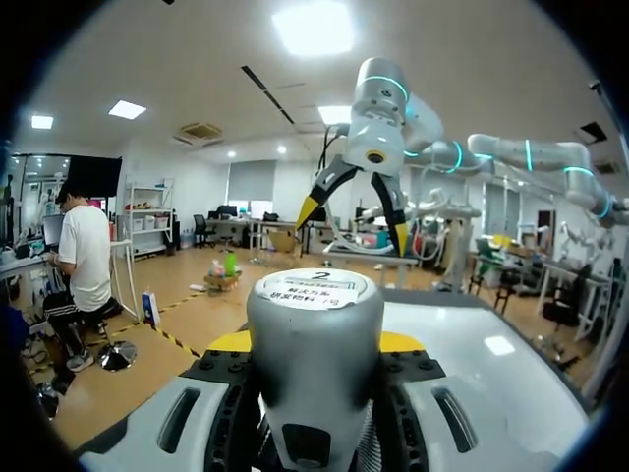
Find the distance between the surface at (301,276) and the camera. Reply in plain English.
Answer: The surface at (301,276) is at a depth of 0.09 metres.
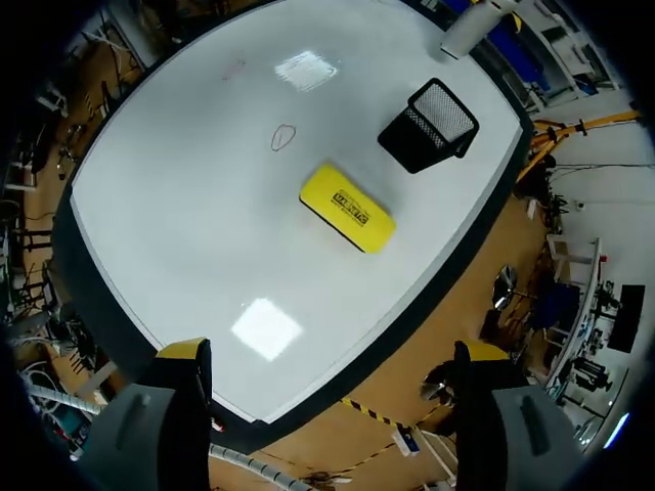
Find the distance between the surface at (232,423) and the camera. Reply in plain English.
Answer: The surface at (232,423) is at a depth of 0.25 metres.
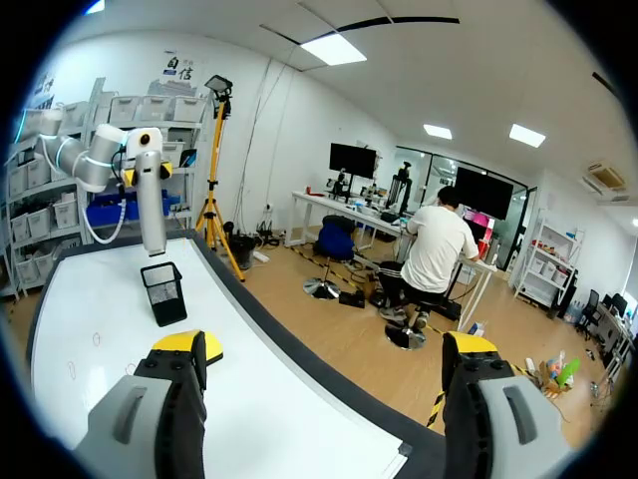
Find the distance between the surface at (495,313) and the camera. Reply in plain English.
Answer: The surface at (495,313) is at a depth of 2.02 metres.
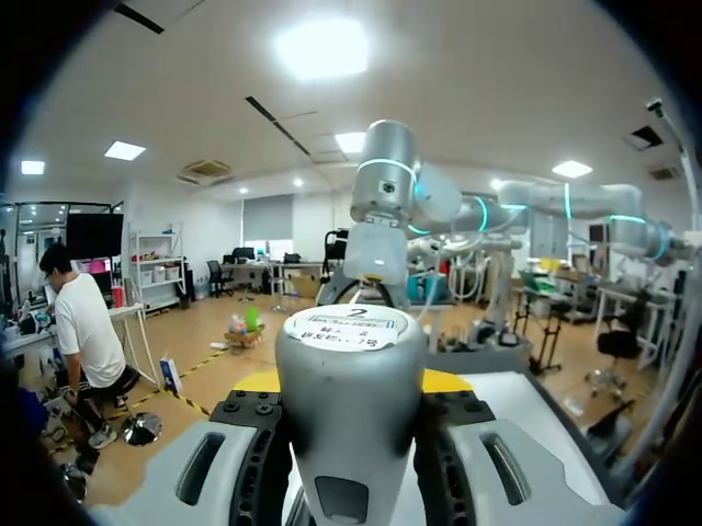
Find the distance between the surface at (349,271) and the camera. Reply in plain English.
Answer: The surface at (349,271) is at a depth of 0.32 metres.
